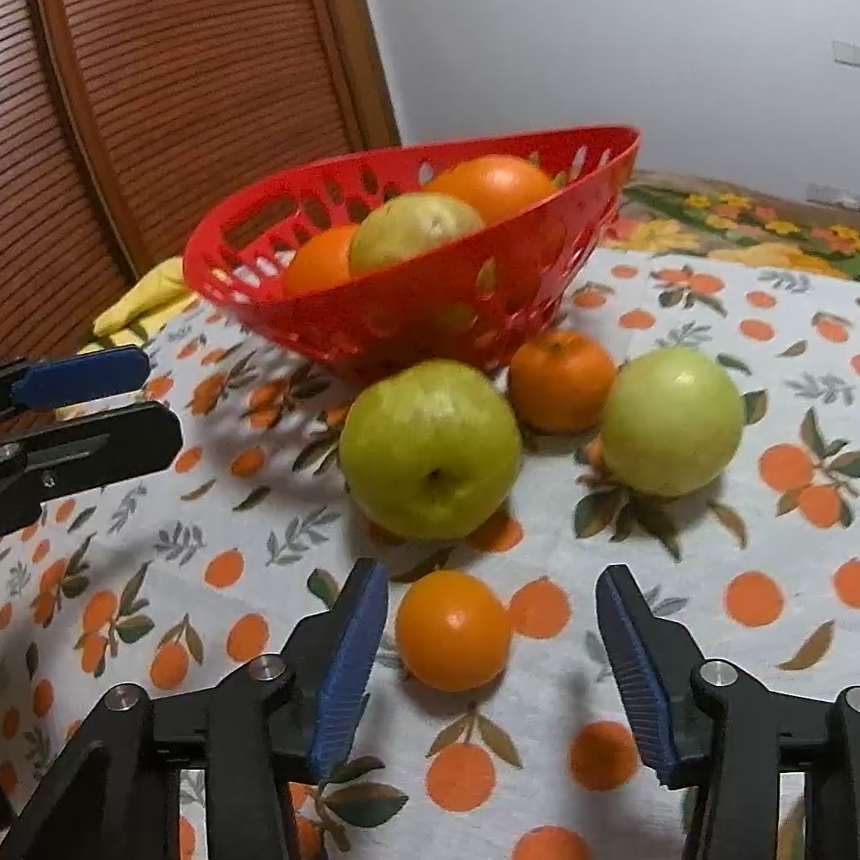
Input: Imagine a barrier running down the left edge of the frame. Which would be nearer to it sideways, the small orange @ 453,630 or the pale green apple?
Output: The small orange.
Input: Would nudging the pale green apple rightward in the camera's view give it more room from the small orange @ 453,630?
Output: Yes.
Input: Rotate the picture 90 degrees anticlockwise: which edge, top or bottom, is the tangerine @ 561,382 now closer to?
Output: Top.
